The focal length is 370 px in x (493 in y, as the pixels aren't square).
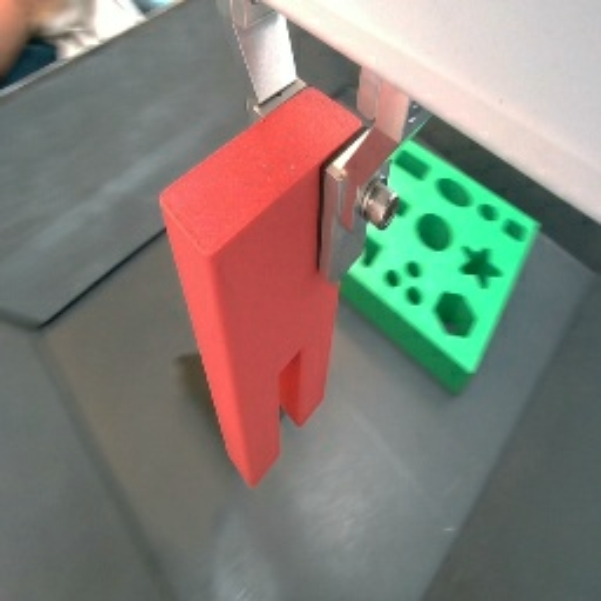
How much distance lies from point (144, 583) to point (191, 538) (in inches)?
2.10

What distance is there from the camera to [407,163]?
606 mm

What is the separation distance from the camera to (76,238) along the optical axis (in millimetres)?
507

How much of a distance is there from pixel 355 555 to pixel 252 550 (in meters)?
0.110

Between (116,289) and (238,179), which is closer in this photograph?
(238,179)

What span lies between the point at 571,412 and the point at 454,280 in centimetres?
17.0

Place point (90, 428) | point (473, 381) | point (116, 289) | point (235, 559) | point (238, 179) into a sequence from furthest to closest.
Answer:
point (116, 289) → point (473, 381) → point (90, 428) → point (235, 559) → point (238, 179)

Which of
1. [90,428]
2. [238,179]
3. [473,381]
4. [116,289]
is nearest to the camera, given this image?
[238,179]

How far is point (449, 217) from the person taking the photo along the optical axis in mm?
524

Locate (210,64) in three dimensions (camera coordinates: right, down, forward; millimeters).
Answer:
(-136, -289, 594)

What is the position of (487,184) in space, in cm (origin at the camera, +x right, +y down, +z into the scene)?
(32.6, -14.7, 61.4)

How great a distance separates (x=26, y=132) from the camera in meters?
0.479

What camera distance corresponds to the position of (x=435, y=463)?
0.429 m

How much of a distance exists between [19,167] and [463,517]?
0.635m

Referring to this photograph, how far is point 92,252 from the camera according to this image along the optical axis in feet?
1.697

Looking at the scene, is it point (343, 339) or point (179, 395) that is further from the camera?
point (343, 339)

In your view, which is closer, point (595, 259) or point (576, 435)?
point (576, 435)

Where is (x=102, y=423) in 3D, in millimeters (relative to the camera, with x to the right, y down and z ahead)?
(-233, 113, 443)

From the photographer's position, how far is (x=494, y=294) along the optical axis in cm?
46.9

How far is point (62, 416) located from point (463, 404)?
48.8cm

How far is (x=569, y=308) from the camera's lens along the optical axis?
0.522m

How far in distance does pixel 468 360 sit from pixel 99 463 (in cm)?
43.8

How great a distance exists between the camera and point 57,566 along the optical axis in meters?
0.326
